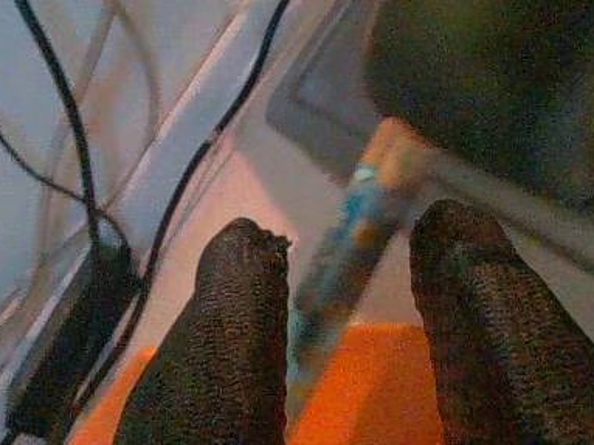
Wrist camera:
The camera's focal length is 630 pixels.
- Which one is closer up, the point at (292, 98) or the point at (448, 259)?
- The point at (448, 259), it seems.
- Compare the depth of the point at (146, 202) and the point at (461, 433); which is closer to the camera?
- I'd say the point at (461, 433).
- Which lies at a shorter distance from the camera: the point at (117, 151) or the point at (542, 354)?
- The point at (542, 354).
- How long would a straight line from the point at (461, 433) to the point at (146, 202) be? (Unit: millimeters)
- Straight line: 388 mm.
